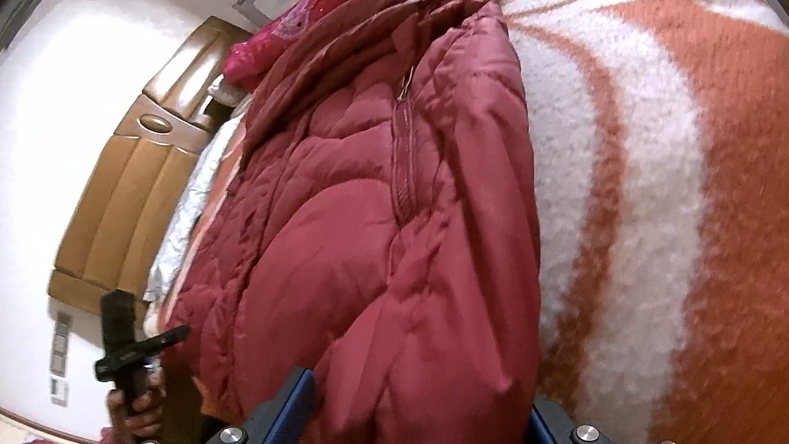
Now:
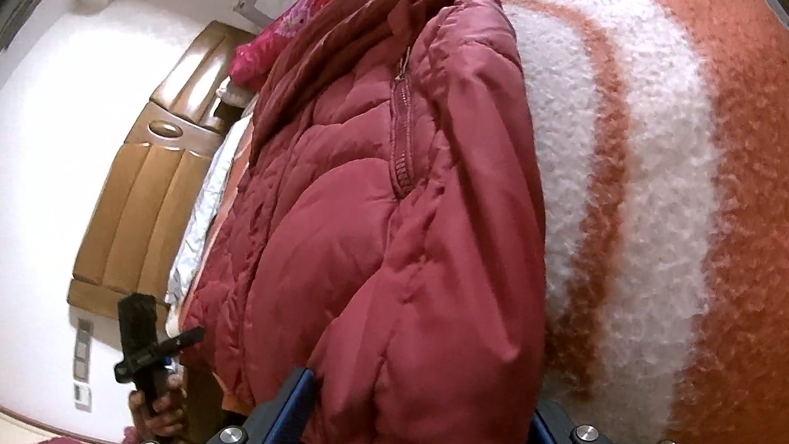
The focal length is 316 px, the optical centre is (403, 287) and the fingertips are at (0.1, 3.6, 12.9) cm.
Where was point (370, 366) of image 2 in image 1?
[371, 390]
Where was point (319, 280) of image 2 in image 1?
[318, 301]
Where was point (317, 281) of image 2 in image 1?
[316, 301]
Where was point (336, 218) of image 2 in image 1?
[335, 240]
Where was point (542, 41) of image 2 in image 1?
[546, 74]
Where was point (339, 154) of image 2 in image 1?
[338, 172]
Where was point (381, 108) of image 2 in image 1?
[381, 128]
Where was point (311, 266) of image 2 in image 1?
[310, 286]
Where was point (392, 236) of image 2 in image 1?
[394, 264]
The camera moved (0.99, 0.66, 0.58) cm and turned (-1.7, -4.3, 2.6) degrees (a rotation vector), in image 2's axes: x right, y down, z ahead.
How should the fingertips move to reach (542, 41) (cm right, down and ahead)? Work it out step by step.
Match in image 1: (546, 74)
Lens distortion: too large to triangulate
Estimated depth ≈ 13.5 cm
Right of the camera ≈ 8.5 cm
Down from the camera ≈ -15.1 cm
From the fingertips = (right, down, depth) − fingertips = (8.5, -15.1, 13.5) − (0.1, 3.6, 12.9) = (8.4, -18.7, 0.6) cm
If I closed now, would that point be between the fingertips? no
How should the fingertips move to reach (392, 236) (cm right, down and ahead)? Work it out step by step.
Match in image 1: (394, 264)
Lens distortion: small
With the camera's turn undone = (394, 264) rotated by (1.7, 4.3, -2.6) degrees = (416, 254)
Disparity in x = 416 − 392 = 24 px
Pixels from centre = 416 − 403 = 13 px
Depth = (focal length × move right − pixels from centre × move ahead) ÷ disparity = (316 × 0.99 − 13 × 0.58) ÷ 24 = (312.84 − 7.54) ÷ 24 = 305.3 ÷ 24 = 12.7 cm
Right of the camera = (x − centre x) × depth ÷ focal length = (392 − 403) × 12.7 ÷ 316 = -0.4 cm
Down from the camera = (y − centre y) × depth ÷ focal length = (236 − 287) × 12.7 ÷ 316 = -2.0 cm
From the fingertips = (right, down, depth) − fingertips = (-0.4, -2.0, 12.7) − (0.1, 3.6, 12.9) = (-0.5, -5.6, -0.2) cm
If I closed now, would that point be between the fingertips? no
